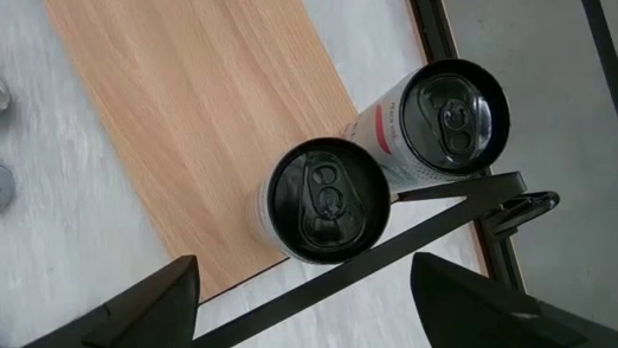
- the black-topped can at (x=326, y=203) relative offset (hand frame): Right 1.5 centimeters, up 0.2 centimeters, forward 5.9 centimeters.
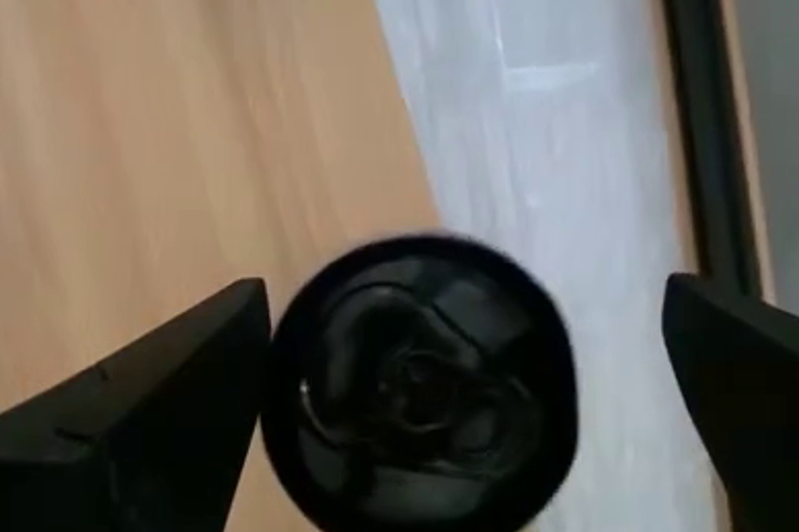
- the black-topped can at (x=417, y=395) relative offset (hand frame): Left 0.7 centimeters, down 0.8 centimeters, back 0.9 centimeters.
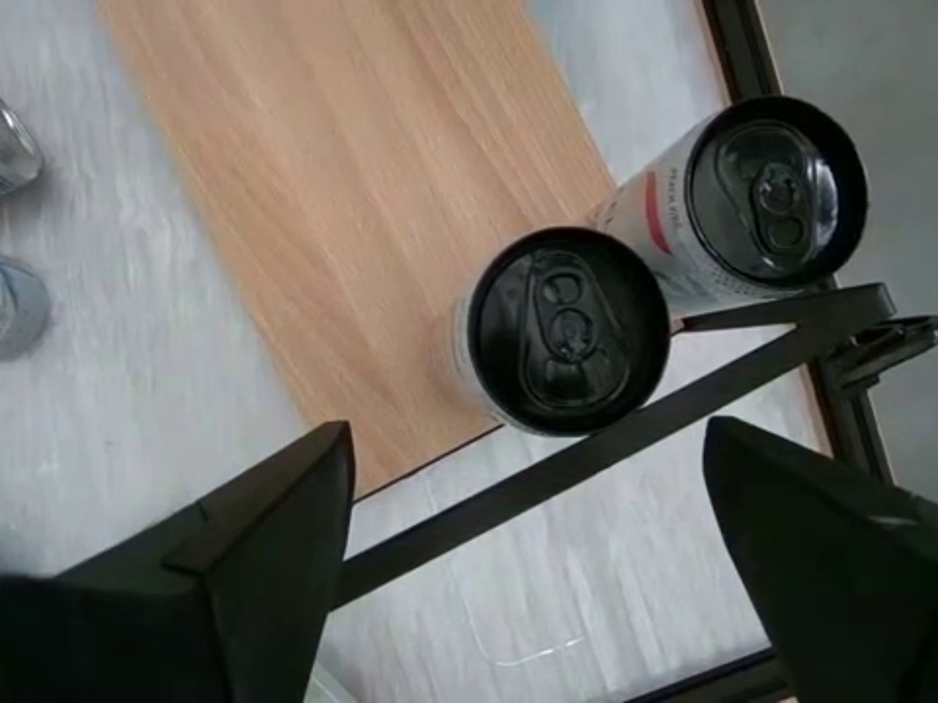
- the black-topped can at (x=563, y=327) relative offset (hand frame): Right 1.5 centimeters, up 0.4 centimeters, forward 6.0 centimeters.
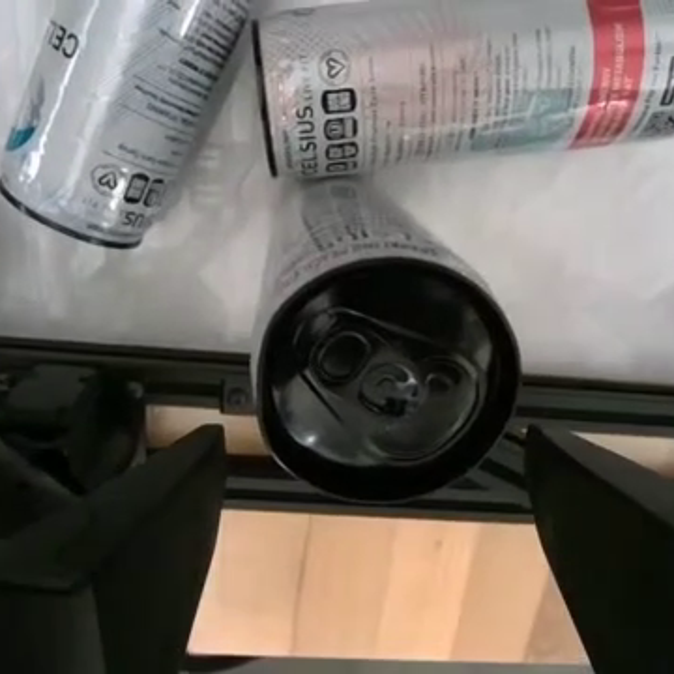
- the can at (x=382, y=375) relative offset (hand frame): Right 0.4 centimeters, up 0.7 centimeters, forward 1.8 centimeters.
